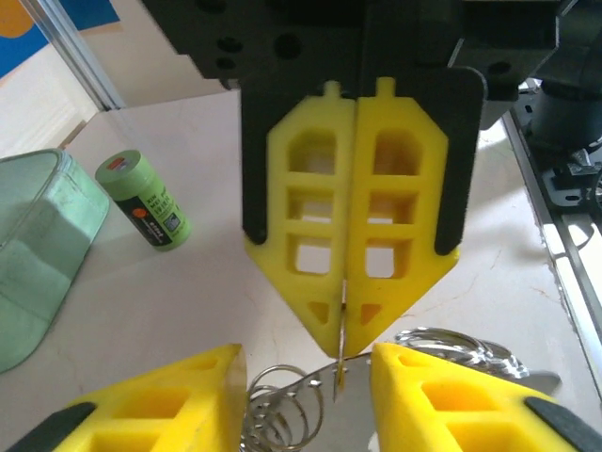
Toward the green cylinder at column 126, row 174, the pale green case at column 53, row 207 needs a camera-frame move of 11 cm right, 3 cm up and 6 cm back.
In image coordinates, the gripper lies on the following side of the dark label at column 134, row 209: right.
